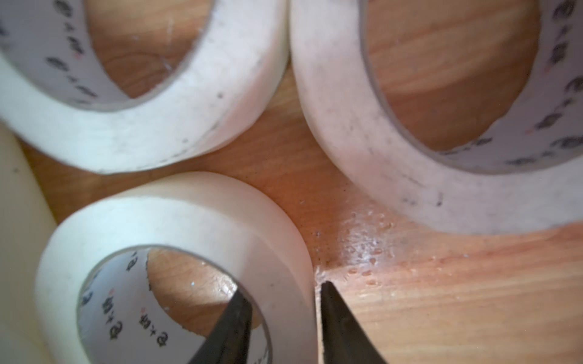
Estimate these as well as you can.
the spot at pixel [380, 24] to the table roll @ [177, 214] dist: 106mm
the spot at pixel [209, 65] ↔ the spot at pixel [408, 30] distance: 82mm
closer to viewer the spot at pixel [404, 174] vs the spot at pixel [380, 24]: the spot at pixel [404, 174]
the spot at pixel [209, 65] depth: 60mm
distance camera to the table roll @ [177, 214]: 70mm
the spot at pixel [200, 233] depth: 70mm
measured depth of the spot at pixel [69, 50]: 85mm
